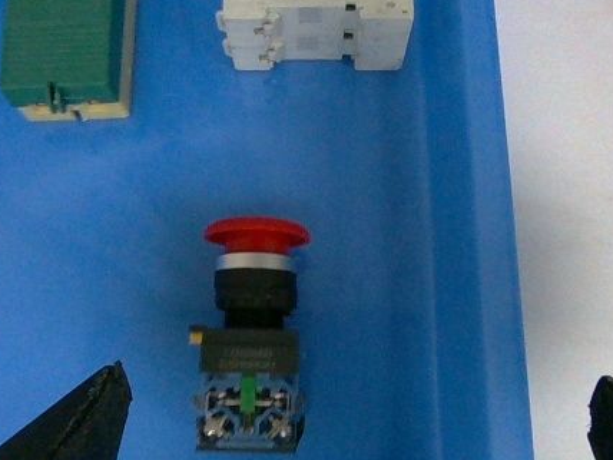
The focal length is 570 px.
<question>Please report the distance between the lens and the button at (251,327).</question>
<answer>Approximately 0.187 m.</answer>
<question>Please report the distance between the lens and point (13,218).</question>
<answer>Approximately 0.231 m.</answer>
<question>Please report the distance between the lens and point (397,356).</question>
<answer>Approximately 0.212 m.</answer>
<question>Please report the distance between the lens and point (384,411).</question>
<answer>Approximately 0.206 m.</answer>
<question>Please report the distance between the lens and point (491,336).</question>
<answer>Approximately 0.187 m.</answer>
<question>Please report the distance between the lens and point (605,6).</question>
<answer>Approximately 0.265 m.</answer>
